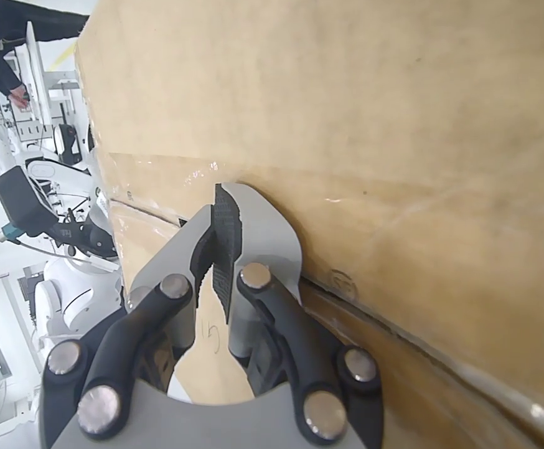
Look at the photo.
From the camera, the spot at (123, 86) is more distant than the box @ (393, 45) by 102 millimeters.
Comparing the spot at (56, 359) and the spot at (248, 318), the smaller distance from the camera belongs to the spot at (56, 359).
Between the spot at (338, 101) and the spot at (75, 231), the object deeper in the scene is the spot at (75, 231).
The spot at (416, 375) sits 88 millimeters from the camera.
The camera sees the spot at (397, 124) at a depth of 74 millimeters.
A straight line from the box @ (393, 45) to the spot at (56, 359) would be 103 millimeters long.
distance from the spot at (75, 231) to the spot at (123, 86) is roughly 210 millimeters
